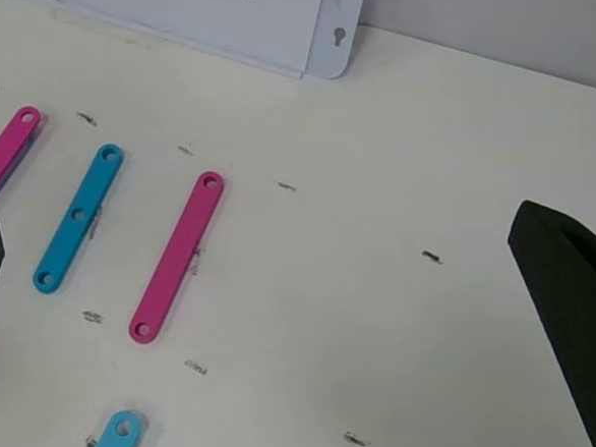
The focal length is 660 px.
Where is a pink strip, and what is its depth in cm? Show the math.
Pixel: (193, 223)
Edges: (138, 341), (216, 173)
Size in the image = √((216 − 138)² + (341 − 173)²) = 185 px
True size ≈ 12.8 cm
Distance = focal length × true size ÷ size in the image = 660 × 12.8 ÷ 185 = 45.7 cm
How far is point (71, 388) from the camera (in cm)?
41.8
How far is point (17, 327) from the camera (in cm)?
44.0
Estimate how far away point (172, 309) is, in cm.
43.2
